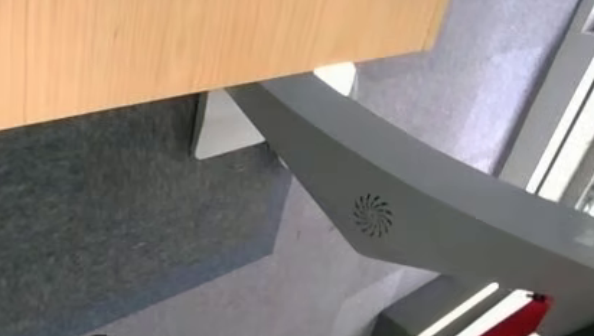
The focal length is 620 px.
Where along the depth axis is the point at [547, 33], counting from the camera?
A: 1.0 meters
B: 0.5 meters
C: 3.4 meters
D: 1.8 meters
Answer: C
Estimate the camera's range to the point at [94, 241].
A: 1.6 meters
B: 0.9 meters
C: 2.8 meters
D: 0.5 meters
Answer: A
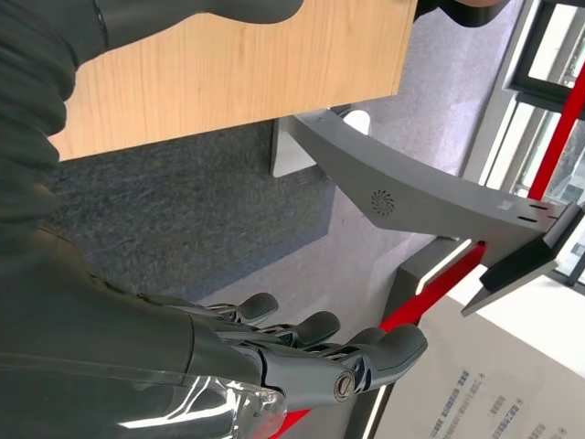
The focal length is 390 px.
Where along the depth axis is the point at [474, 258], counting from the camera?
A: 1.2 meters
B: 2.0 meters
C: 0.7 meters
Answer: A
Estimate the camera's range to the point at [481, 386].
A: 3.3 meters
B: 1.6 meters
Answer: A
